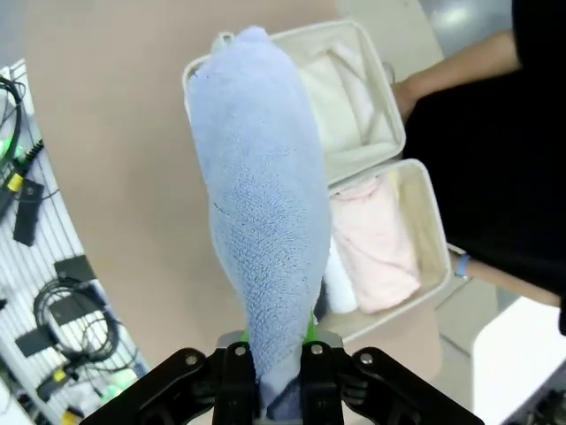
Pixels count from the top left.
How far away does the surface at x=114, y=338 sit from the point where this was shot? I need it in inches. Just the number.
26
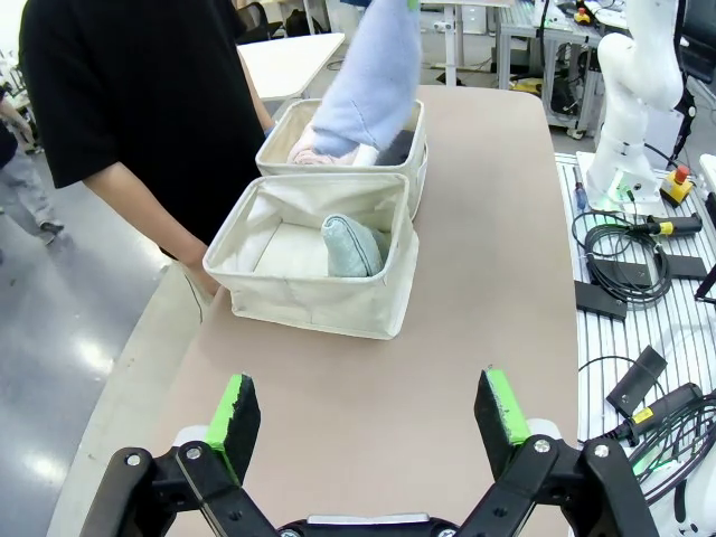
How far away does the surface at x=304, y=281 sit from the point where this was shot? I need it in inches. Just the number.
20
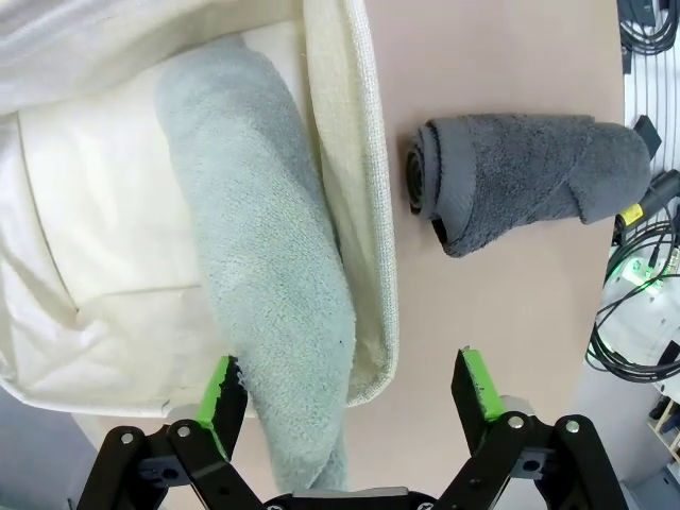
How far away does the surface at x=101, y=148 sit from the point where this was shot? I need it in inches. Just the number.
10
